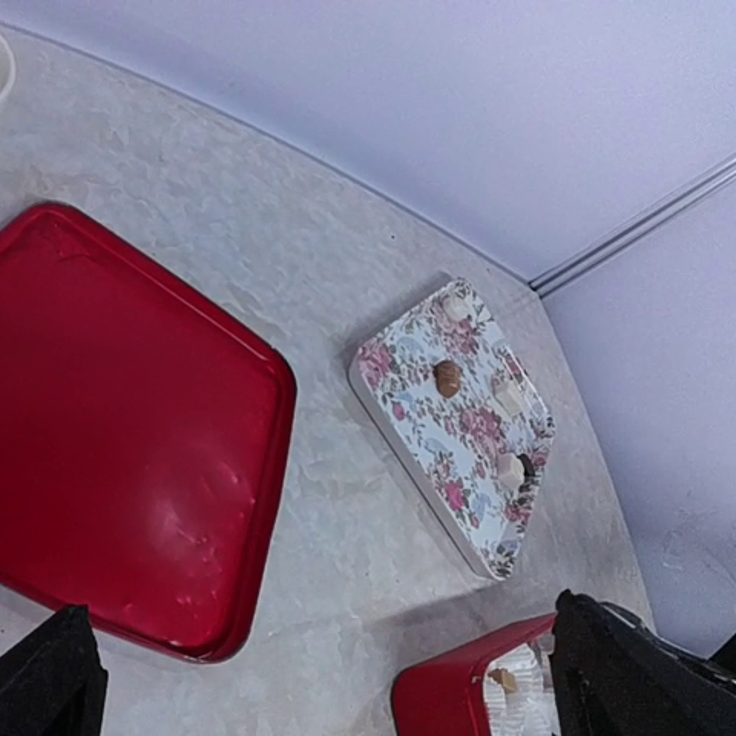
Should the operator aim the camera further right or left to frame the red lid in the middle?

left

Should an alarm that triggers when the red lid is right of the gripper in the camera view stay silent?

yes

